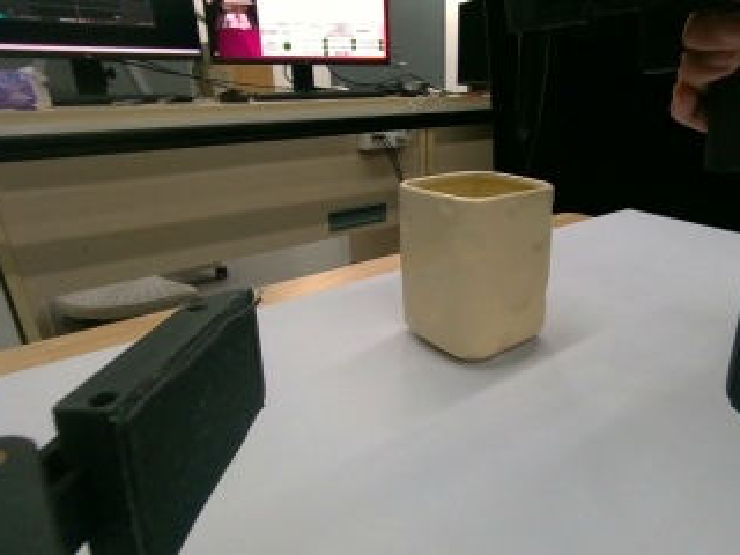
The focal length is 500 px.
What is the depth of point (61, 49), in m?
1.338
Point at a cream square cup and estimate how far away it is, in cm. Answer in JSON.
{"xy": [475, 213], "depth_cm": 28.3}
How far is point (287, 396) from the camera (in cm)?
29.4
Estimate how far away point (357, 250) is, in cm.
218.0
